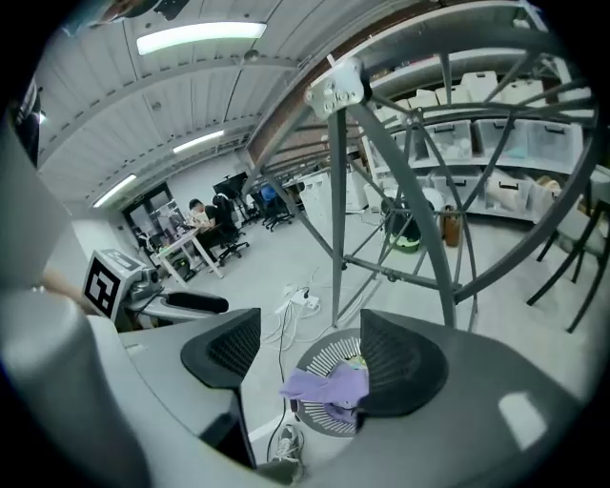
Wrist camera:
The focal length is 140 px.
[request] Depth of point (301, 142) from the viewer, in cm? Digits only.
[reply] 269
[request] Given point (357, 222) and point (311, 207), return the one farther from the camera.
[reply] point (311, 207)
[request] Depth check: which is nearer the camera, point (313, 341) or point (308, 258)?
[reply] point (313, 341)
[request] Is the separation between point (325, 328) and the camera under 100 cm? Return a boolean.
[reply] True
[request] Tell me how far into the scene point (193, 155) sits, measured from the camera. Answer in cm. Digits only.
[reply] 328
